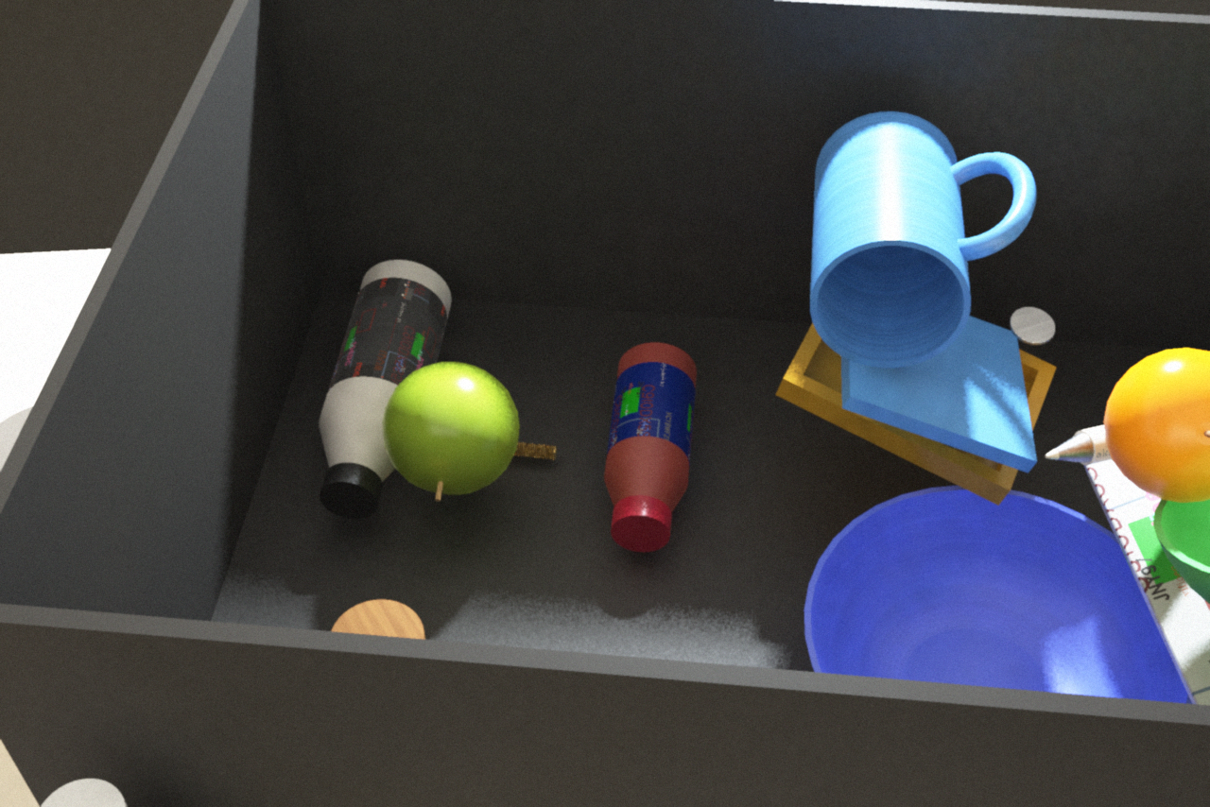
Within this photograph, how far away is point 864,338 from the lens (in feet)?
2.30

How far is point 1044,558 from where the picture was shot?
2.390 feet

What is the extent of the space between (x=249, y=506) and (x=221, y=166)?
0.19m

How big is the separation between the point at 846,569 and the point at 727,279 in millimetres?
218

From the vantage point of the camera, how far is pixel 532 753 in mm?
503

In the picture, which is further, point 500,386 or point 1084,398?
point 1084,398

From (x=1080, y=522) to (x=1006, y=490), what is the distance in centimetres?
4.0

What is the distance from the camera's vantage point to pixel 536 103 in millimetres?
785

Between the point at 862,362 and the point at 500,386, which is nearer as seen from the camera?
the point at 862,362

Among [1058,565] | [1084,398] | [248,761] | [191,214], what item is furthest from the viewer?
[1084,398]

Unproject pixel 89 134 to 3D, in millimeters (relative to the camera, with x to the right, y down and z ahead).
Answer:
(-889, -464, 2545)

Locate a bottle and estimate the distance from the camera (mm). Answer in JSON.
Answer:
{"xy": [371, 375], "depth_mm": 779}

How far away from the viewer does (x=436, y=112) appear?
79.6cm

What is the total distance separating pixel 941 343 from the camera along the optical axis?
2.229 feet

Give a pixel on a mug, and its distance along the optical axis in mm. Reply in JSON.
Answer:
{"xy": [904, 205], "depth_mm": 666}

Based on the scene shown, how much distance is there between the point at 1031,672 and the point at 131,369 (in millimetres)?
438

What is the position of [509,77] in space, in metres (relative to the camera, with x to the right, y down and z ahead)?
(-0.050, -0.171, 0.774)

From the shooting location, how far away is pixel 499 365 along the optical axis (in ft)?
2.82

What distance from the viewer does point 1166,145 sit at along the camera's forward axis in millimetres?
765
